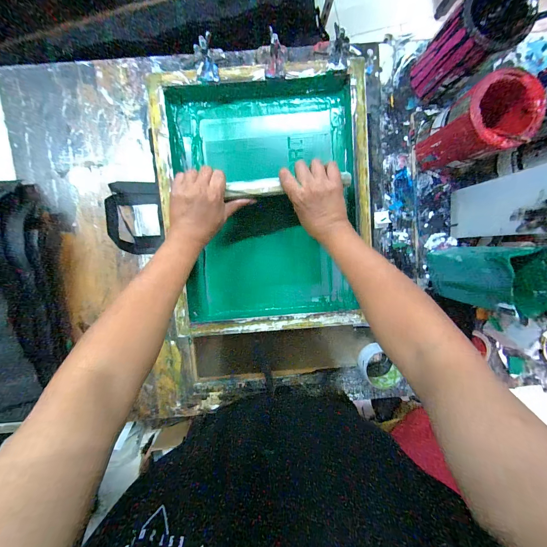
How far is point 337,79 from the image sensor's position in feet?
1.55

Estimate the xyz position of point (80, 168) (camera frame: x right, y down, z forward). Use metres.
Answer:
(-0.392, -0.214, 0.516)

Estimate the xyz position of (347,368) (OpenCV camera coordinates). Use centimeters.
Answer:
(16.7, 21.5, 57.1)

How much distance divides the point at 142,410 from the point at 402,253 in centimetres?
66.5

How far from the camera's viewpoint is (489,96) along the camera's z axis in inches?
14.55

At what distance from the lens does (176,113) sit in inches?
18.84

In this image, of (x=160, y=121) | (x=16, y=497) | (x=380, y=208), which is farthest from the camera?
(x=380, y=208)

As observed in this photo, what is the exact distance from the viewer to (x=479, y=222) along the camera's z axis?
0.45 meters

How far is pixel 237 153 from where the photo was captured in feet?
1.70

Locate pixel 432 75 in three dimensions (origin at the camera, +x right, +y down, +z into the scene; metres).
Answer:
(0.293, -0.363, 0.466)

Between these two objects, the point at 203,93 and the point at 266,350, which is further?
the point at 266,350

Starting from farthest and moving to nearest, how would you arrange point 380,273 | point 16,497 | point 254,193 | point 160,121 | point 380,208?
1. point 380,208
2. point 160,121
3. point 254,193
4. point 380,273
5. point 16,497

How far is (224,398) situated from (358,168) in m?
0.56

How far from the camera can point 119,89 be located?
0.51 m

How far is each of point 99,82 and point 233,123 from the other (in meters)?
0.28

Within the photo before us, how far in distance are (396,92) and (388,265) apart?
0.40 m

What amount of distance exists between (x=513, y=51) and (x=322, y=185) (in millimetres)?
533

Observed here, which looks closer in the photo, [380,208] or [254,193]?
[254,193]

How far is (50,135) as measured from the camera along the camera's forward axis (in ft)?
1.63

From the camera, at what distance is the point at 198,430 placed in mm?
548

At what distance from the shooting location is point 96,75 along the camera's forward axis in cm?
50.0

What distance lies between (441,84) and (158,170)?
54.8cm
